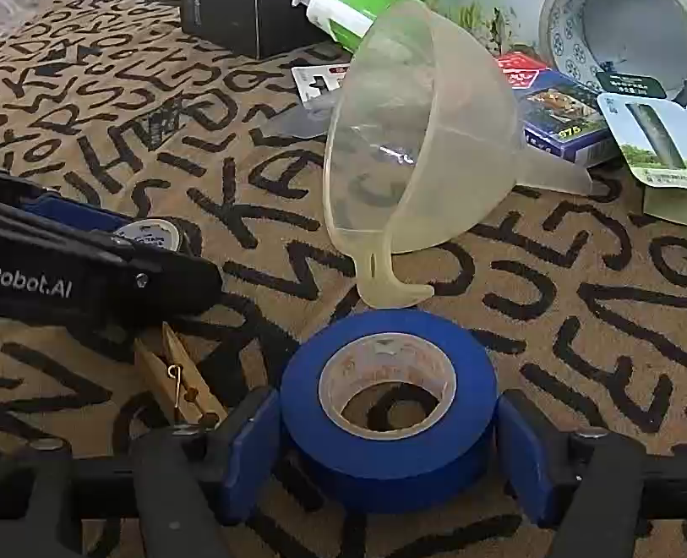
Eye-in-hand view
1. the depth at the blue tape roll located at (389,409) in inches? Just the number.
6.2
2. Can you measure point (185,166) to the blue tape roll located at (389,409) in inches? Just the number.
6.8
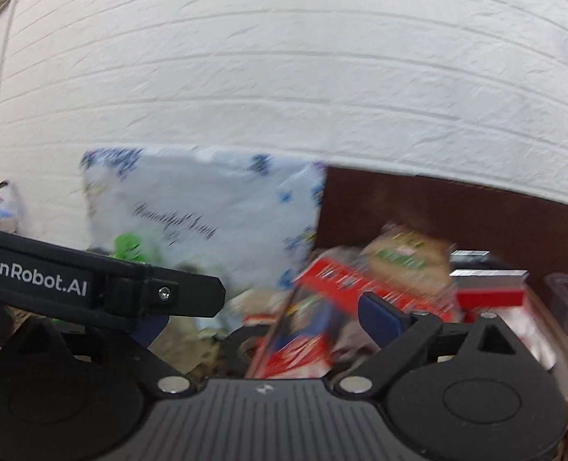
3. the depth at point (213,14) in inches? Just the number.
16.5
4. Can you measure point (90,33) to the bagged bread snack located at (406,255) in inches? Just the number.
28.7
